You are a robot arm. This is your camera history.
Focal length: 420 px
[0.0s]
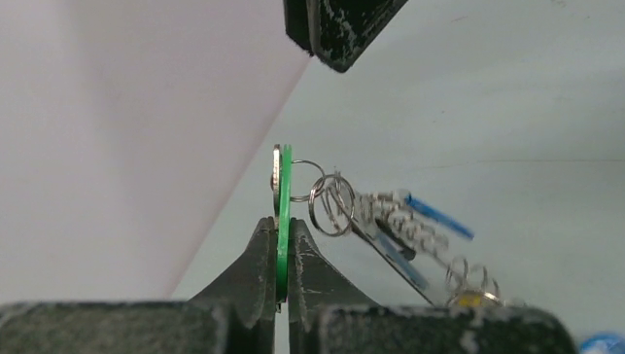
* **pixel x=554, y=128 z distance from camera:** 0.329 m
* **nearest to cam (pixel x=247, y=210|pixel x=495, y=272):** pixel x=495, y=272
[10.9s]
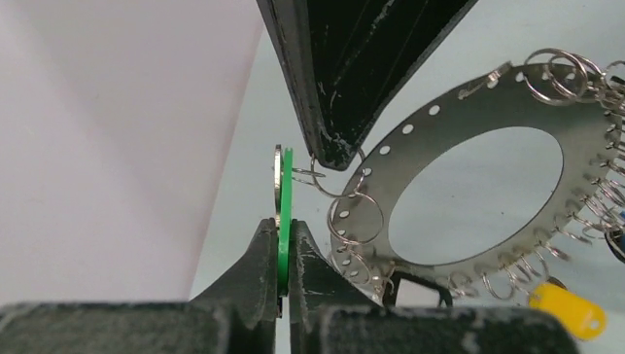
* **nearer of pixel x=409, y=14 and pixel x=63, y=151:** pixel x=409, y=14
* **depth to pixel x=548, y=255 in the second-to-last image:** 0.281 m
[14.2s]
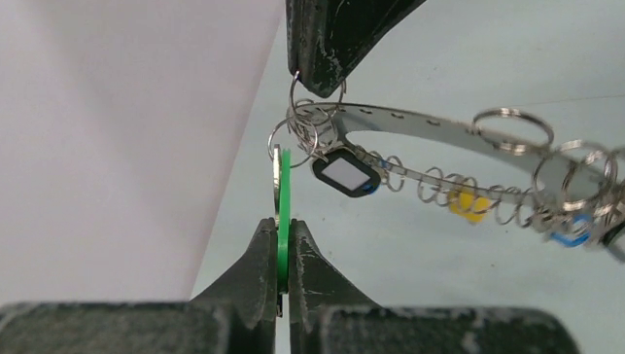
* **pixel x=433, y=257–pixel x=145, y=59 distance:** 0.489 m
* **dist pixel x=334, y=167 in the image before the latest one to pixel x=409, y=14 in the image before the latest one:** 0.059 m
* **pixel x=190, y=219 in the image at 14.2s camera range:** 0.683 m
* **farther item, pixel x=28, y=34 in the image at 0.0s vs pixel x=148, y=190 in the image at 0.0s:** pixel x=148, y=190 in the image at 0.0s
